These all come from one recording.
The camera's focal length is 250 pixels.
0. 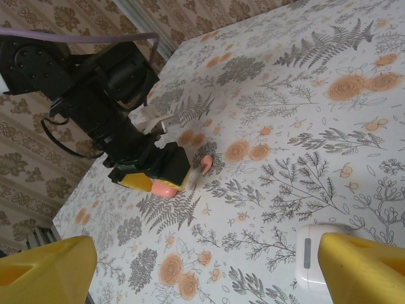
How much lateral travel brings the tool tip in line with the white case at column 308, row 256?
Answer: right: 93 mm
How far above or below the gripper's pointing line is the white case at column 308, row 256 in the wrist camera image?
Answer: down: 107 mm
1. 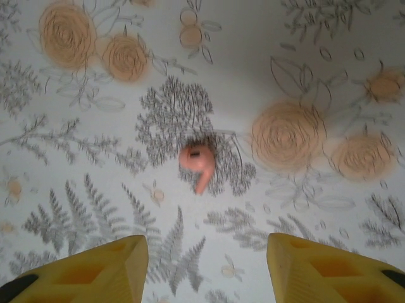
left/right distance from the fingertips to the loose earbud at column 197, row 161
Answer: left: 5 mm
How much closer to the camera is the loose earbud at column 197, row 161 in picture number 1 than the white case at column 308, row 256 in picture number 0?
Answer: 78 mm
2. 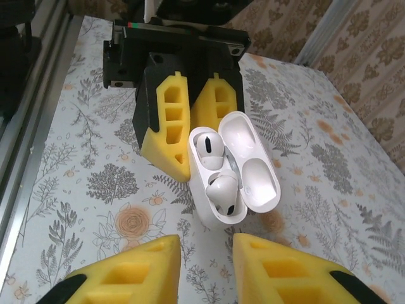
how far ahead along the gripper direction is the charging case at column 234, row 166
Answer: about 55 mm
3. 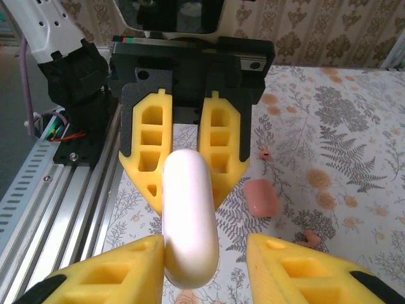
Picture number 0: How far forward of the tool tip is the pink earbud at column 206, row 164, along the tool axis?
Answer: about 287 mm
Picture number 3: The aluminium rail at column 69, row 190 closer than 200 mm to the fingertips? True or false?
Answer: false
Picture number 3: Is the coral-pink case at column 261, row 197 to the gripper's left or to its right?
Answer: right
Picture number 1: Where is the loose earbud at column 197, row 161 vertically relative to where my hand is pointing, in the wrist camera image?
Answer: up: 6 mm
